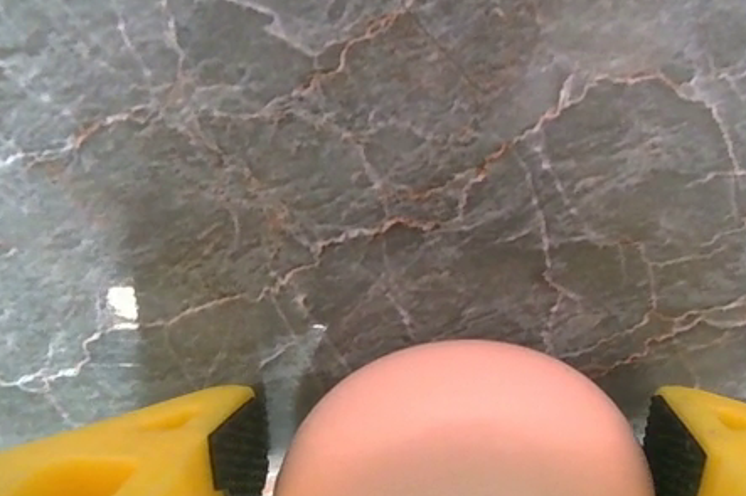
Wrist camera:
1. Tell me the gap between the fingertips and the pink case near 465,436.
Distance is 2.1 cm.
